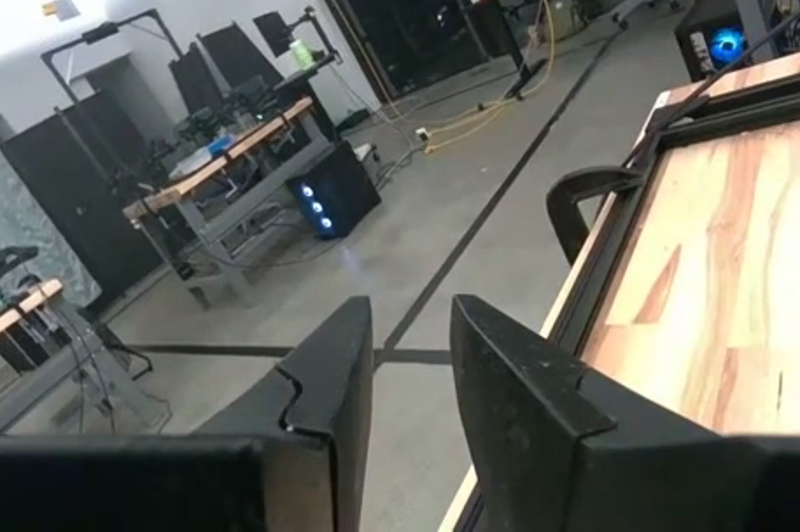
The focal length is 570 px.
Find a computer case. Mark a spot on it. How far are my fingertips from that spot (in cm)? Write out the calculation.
Where the fingertips would meet: at (418, 321), depth: about 11.0 cm
Computer case: at (336, 196), depth: about 373.2 cm
Ahead = object depth - fingertip depth = 373.2 - 11.0 = 362.2 cm
Right of the fingertips: about -19.8 cm
Down from the fingertips: about -18.8 cm
Total distance = sqrt(ahead^2 + right^2 + down^2) = sqrt(362.2^2 + (-19.8)^2 + (-18.8)^2) = 363.2 cm
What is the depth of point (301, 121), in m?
3.913
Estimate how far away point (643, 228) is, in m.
0.530
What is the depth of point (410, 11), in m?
5.278
